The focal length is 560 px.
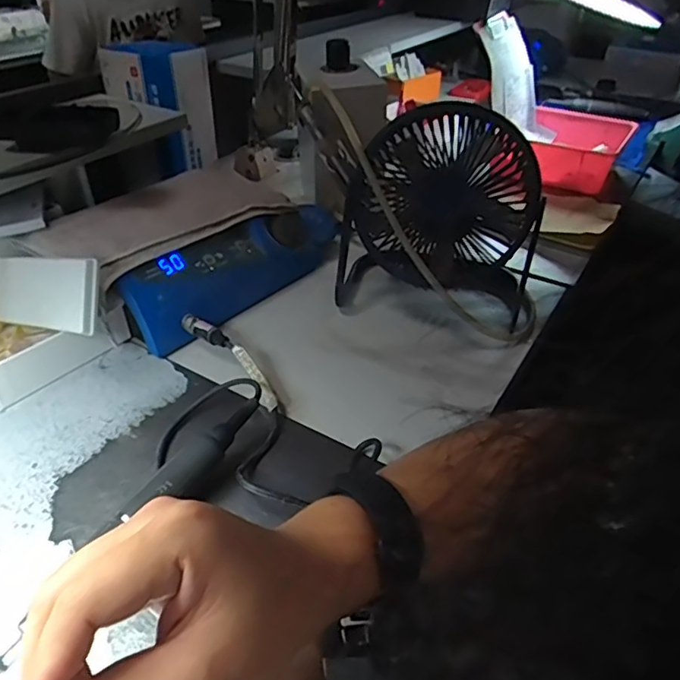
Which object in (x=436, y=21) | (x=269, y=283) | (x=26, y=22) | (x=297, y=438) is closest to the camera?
(x=297, y=438)

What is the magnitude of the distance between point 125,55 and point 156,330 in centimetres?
36.7

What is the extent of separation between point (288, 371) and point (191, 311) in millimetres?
106

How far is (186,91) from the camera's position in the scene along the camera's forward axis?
68.7 cm

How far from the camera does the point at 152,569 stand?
0.20 m

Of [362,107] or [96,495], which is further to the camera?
[362,107]

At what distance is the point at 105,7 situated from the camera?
4.581 ft

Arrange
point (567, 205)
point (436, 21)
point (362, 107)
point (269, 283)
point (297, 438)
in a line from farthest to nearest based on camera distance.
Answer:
point (436, 21) > point (567, 205) > point (362, 107) > point (269, 283) > point (297, 438)

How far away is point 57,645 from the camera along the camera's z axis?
183 millimetres

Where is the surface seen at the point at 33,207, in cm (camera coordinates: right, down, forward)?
(-29.7, -12.9, 53.9)

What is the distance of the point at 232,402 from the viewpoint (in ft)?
1.52

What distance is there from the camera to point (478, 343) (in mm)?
538

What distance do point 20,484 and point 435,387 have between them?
13.51 inches

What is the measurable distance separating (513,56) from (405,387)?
0.60 metres

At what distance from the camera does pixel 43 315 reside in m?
0.46

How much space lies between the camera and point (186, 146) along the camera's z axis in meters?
0.72

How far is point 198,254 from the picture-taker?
534 mm

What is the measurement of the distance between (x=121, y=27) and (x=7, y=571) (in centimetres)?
148.6

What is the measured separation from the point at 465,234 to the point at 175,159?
387mm

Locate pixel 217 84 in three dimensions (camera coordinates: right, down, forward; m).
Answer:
(-0.188, -0.391, 0.861)

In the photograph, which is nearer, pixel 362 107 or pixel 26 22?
pixel 362 107

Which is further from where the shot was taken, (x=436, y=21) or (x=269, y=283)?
(x=436, y=21)

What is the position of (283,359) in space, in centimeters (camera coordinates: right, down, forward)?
(-5.3, 1.8, 51.6)
